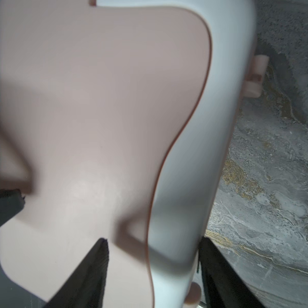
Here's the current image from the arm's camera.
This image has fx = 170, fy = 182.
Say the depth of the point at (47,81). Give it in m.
About 0.09 m from the camera.
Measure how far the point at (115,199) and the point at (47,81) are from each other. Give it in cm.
~7 cm
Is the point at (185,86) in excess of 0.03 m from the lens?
yes
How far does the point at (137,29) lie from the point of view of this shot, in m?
It's about 0.07 m away.
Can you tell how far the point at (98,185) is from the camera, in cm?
I'd say 10 cm.
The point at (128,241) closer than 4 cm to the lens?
no
